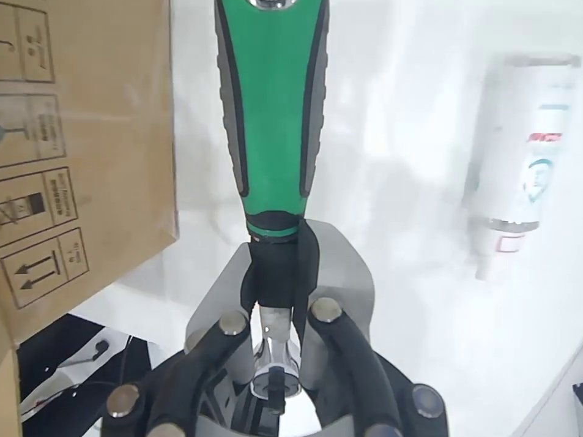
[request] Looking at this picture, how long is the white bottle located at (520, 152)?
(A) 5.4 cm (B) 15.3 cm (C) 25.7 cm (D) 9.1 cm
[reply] (B)
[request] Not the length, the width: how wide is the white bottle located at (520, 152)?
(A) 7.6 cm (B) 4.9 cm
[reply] (B)
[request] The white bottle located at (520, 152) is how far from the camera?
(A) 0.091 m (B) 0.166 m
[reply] (B)
